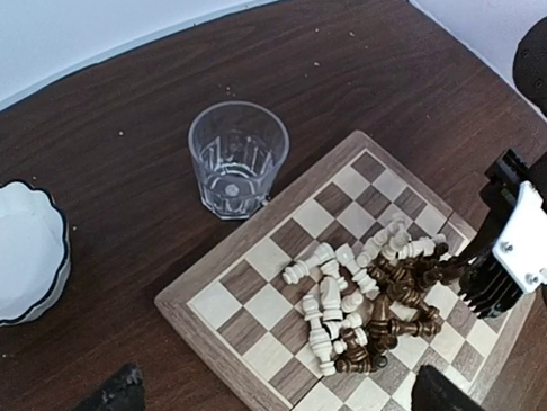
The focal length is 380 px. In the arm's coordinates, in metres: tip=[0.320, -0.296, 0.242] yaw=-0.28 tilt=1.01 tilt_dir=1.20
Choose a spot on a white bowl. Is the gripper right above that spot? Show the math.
White bowl: pixel (7, 248)
Where the gripper would land: (238, 403)
Gap right in the image ≈ -0.237 m
Gap up in the image ≈ 0.112 m
Image right, in the arm's axes = (cos(yaw), sin(yaw)) = (cos(-0.28), sin(-0.28)) = (0.961, -0.276)
Image up, in the arm's axes = (-sin(yaw), cos(yaw)) = (0.276, 0.961)
Move = gap right × image right + gap up × image up = -0.237 × (0.961, -0.276) + 0.112 × (0.276, 0.961) = (-0.197, 0.173) m
New position = tip + move = (0.320, -0.296) + (-0.197, 0.173) = (0.123, -0.123) m
Distance to move = √((-0.197)² + 0.173²) = 0.262 m
Lined up (within 0.02 m)? 0.262 ≥ 0.02, so no
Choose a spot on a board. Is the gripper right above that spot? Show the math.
Board: pixel (232, 305)
Where the gripper would land: (238, 403)
Gap right in the image ≈ -0.010 m
Gap up in the image ≈ 0.080 m
Image right, in the arm's axes = (cos(yaw), sin(yaw)) = (cos(-0.28), sin(-0.28)) = (0.961, -0.276)
Image up, in the arm's axes = (-sin(yaw), cos(yaw)) = (0.276, 0.961)
Move = gap right × image right + gap up × image up = -0.010 × (0.961, -0.276) + 0.080 × (0.276, 0.961) = (0.012, 0.080) m
New position = tip + move = (0.320, -0.296) + (0.012, 0.080) = (0.332, -0.216) m
Distance to move = √(0.012² + 0.080²) = 0.081 m
Lined up (within 0.02 m)? 0.081 ≥ 0.02, so no
